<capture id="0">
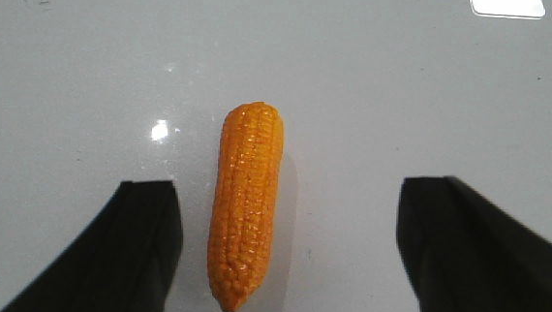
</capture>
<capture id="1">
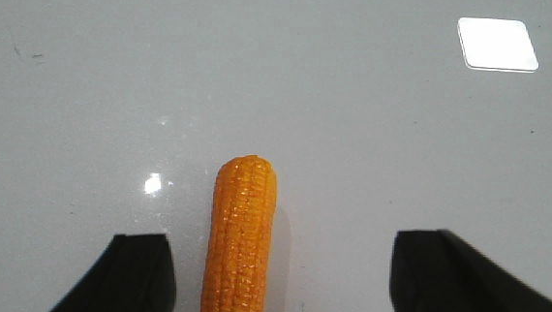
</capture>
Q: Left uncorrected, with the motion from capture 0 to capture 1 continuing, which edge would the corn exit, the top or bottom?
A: Bottom.
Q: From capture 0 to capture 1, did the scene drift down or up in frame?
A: Down.
